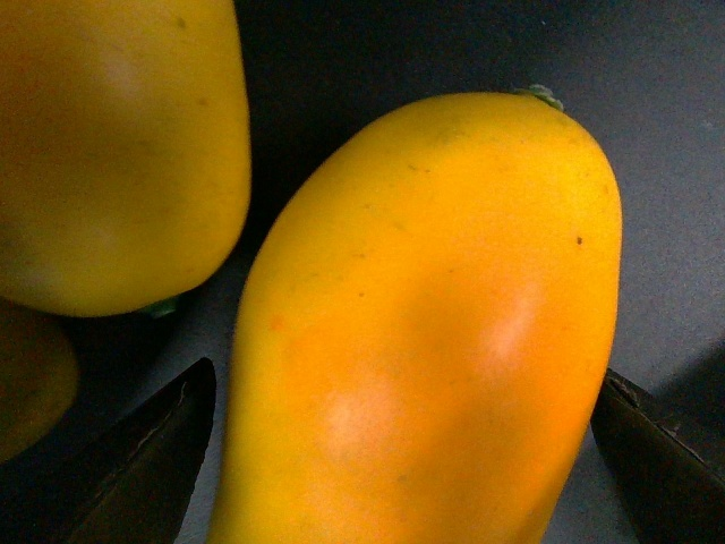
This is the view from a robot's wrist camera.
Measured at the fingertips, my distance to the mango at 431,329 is 4.5 centimeters.
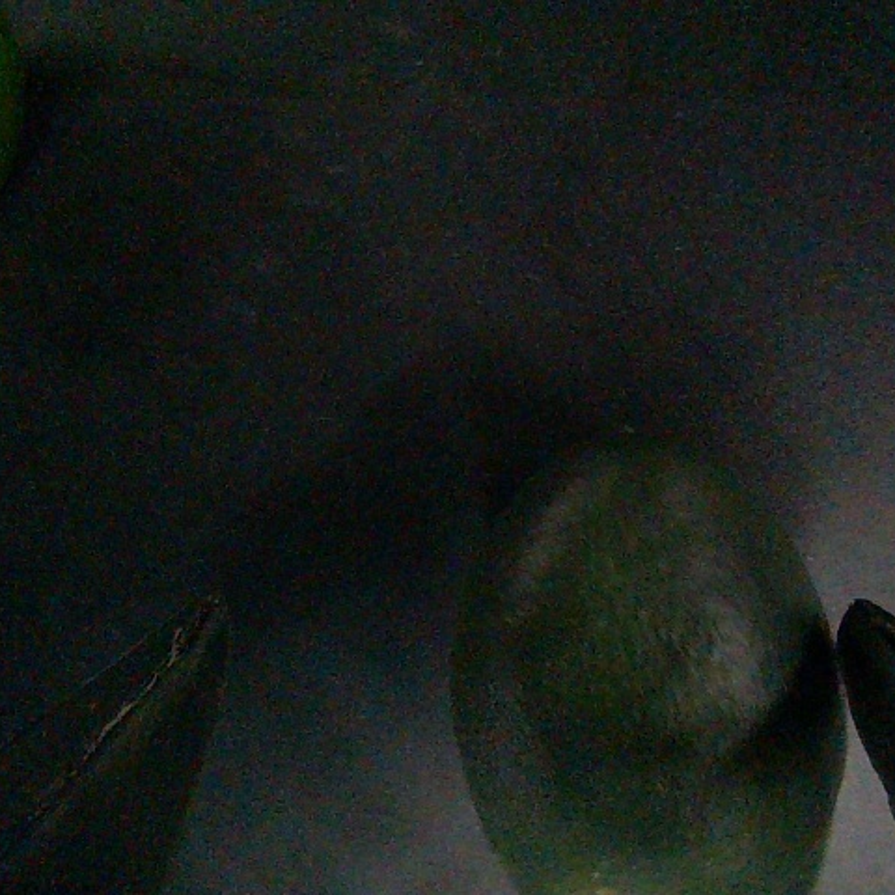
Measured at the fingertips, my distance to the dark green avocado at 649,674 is 1.9 centimeters.
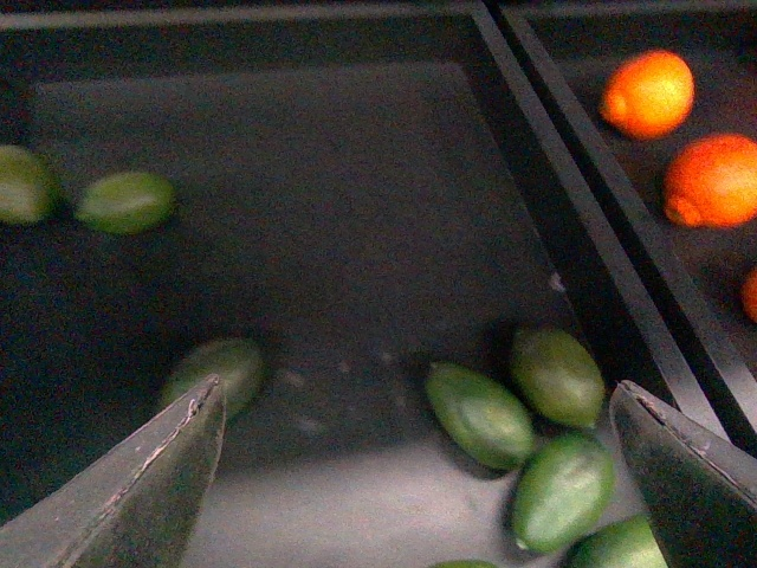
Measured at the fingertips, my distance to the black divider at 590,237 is 36.5 centimeters.
